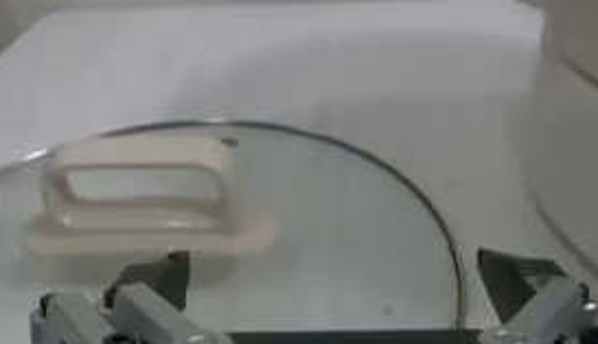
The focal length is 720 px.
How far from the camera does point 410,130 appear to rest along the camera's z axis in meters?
0.454

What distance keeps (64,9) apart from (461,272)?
1.674 ft

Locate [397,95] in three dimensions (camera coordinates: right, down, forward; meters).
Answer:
(0.068, -0.053, 0.493)

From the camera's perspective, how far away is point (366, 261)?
1.129 ft

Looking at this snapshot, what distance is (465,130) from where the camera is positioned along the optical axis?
448 millimetres

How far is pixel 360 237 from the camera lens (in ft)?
1.174

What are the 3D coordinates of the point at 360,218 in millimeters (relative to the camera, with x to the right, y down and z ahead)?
(31, 23, 371)

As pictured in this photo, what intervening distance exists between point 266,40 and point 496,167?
251mm

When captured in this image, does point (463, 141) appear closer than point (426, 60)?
Yes

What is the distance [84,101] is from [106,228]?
205 mm

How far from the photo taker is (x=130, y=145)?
1.005ft

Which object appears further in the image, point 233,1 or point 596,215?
point 233,1

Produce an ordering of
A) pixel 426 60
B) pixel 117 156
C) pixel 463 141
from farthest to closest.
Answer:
pixel 426 60 → pixel 463 141 → pixel 117 156

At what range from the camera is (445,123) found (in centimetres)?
45.7

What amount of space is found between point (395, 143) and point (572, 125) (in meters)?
0.140

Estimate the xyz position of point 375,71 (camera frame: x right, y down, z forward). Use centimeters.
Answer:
(5.7, -7.5, 53.0)

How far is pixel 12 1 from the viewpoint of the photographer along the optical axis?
69.0 cm

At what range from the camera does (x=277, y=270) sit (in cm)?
34.4

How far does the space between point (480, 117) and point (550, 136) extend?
131 millimetres

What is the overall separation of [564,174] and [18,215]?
0.912ft

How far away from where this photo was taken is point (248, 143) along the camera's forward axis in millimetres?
436

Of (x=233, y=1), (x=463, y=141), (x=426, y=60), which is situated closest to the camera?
(x=463, y=141)
